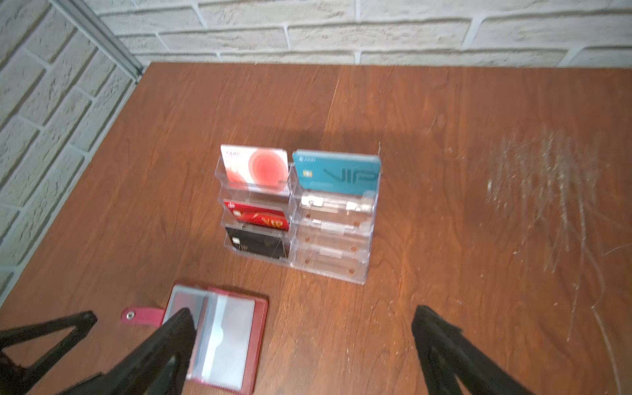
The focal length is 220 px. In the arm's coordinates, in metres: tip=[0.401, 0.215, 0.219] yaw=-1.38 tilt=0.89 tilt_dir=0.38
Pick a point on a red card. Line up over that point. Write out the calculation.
Red card: at (255, 214)
Spot straight below the gripper: (339, 301)
Error right in the picture ≈ -0.098 m
Error up in the picture ≈ 0.099 m
Picture right, in the arm's axes = (cos(yaw), sin(yaw)) = (cos(-1.38), sin(-1.38)) = (0.190, -0.982)
Picture up, in the arm's axes = (-sin(yaw), cos(yaw)) = (0.982, 0.190)
Move = error right * picture right + error up * picture up = -0.098 * (0.190, -0.982) + 0.099 * (0.982, 0.190) = (0.079, 0.115) m
Goal = tip + move = (0.401, 0.215) + (0.079, 0.115) = (0.480, 0.330) m
Length of the move = sqrt(0.079^2 + 0.115^2) = 0.140 m
Lined up before the move (within 0.02 m)? 0.140 >= 0.02, so no
